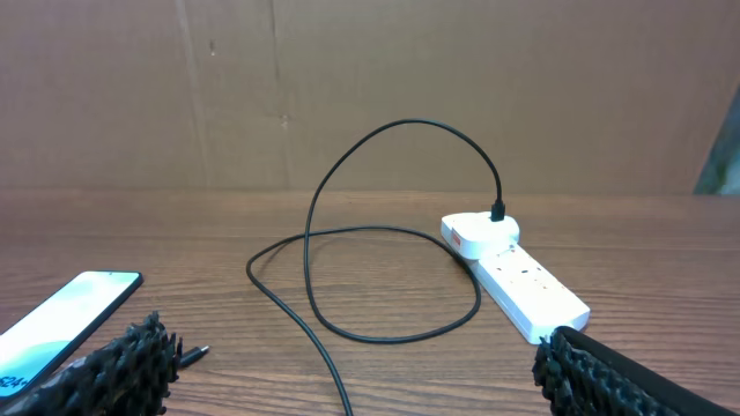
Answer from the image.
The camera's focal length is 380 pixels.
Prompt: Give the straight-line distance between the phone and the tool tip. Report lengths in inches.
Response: 15.1

